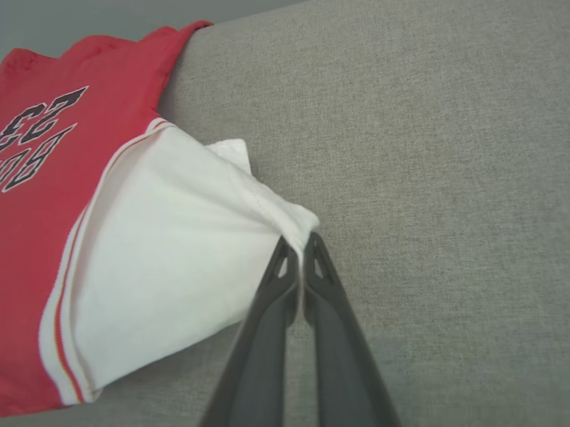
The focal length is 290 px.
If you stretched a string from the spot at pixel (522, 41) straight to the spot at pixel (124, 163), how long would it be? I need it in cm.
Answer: 27.4 centimetres
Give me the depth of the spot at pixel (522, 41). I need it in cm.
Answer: 19.4 centimetres
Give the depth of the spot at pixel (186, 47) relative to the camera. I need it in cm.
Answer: 27.7 centimetres
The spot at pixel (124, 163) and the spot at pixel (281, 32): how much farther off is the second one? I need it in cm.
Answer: 9.4 centimetres
